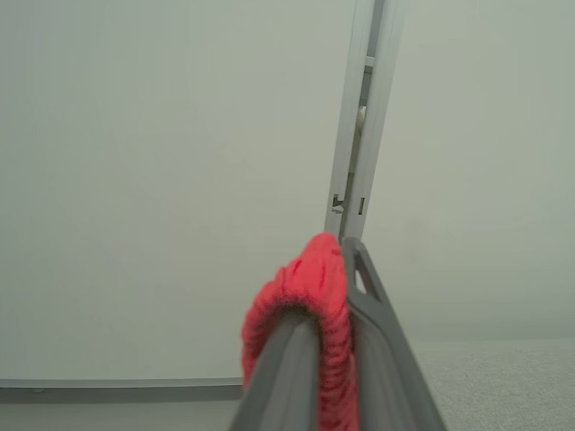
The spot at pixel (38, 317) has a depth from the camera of 69.0 centimeters.
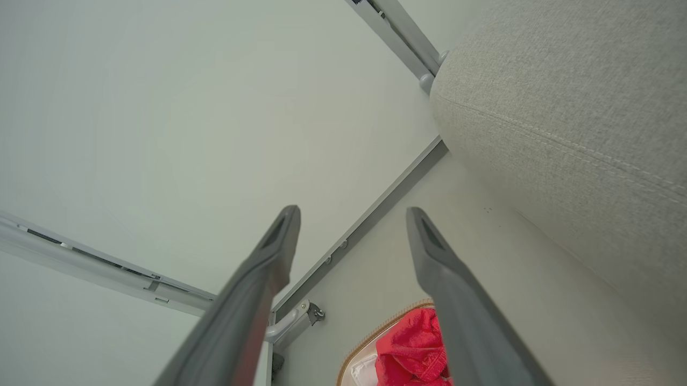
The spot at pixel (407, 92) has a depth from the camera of 68.9 centimeters.
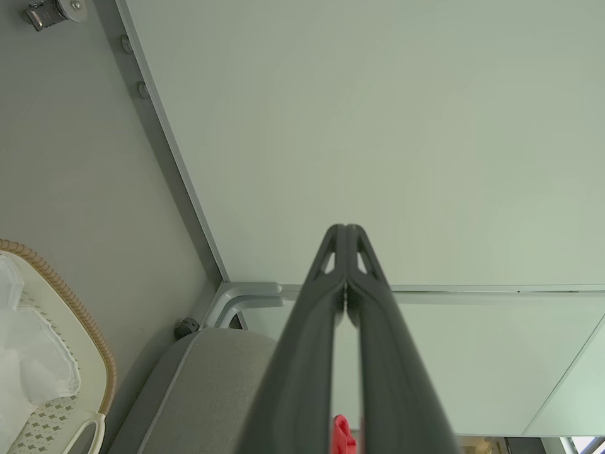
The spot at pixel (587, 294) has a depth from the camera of 76.1 centimeters.
